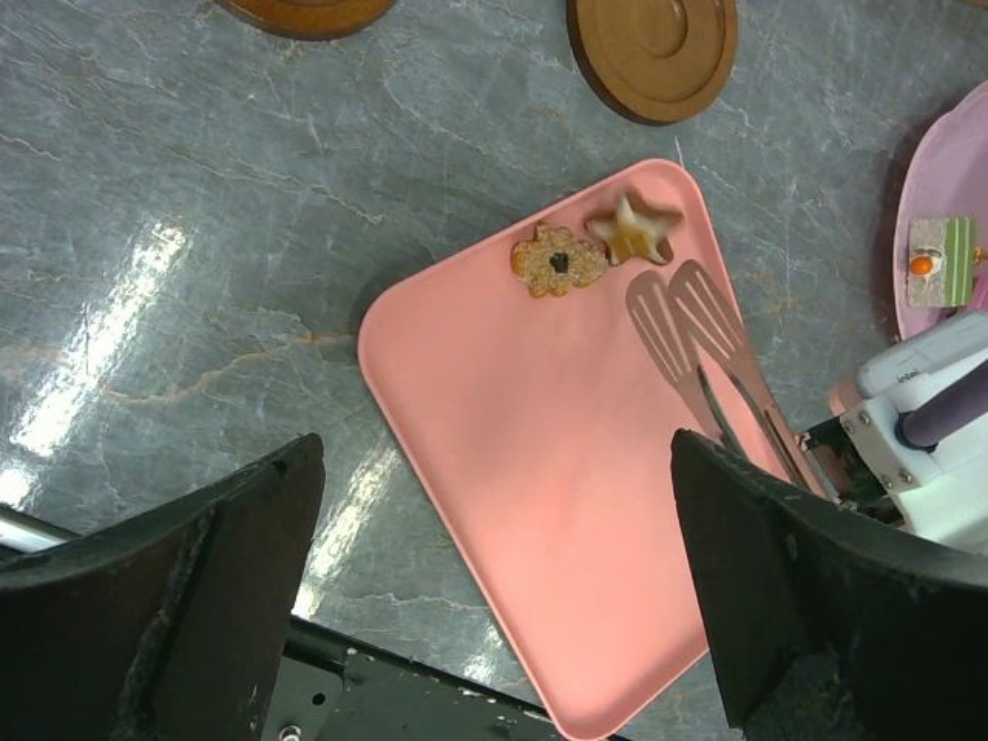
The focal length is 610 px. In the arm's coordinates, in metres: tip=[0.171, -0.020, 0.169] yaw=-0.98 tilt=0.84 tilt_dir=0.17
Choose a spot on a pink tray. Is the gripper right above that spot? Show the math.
Pink tray: at (533, 416)
Where the gripper would land: (366, 380)
Gap right in the picture ≈ 0.094 m
Gap up in the picture ≈ -0.027 m
Picture right, in the arm's axes = (cos(yaw), sin(yaw)) = (cos(-0.98), sin(-0.98)) = (0.557, -0.830)
Picture up, in the arm's axes = (-sin(yaw), cos(yaw)) = (0.830, 0.557)
Move = gap right × picture right + gap up × picture up = 0.094 × (0.557, -0.830) + (-0.027) × (0.830, 0.557) = (0.030, -0.093) m
Goal = tip + move = (0.171, -0.020) + (0.030, -0.093) = (0.201, -0.113) m
Length of the move = √(0.030² + (-0.093)²) = 0.098 m
Lined up (within 0.02 m)? 0.098 ≥ 0.02, so no
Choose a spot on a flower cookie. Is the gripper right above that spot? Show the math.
Flower cookie: at (558, 263)
Where the gripper would land: (366, 380)
Gap right in the picture ≈ 0.103 m
Gap up in the picture ≈ 0.057 m
Picture right, in the arm's axes = (cos(yaw), sin(yaw)) = (cos(-0.98), sin(-0.98)) = (0.557, -0.830)
Picture up, in the arm's axes = (-sin(yaw), cos(yaw)) = (0.830, 0.557)
Move = gap right × picture right + gap up × picture up = 0.103 × (0.557, -0.830) + 0.057 × (0.830, 0.557) = (0.105, -0.054) m
Goal = tip + move = (0.171, -0.020) + (0.105, -0.054) = (0.276, -0.074) m
Length of the move = √(0.105² + (-0.054)²) = 0.118 m
Lined up (within 0.02 m)? 0.118 ≥ 0.02, so no
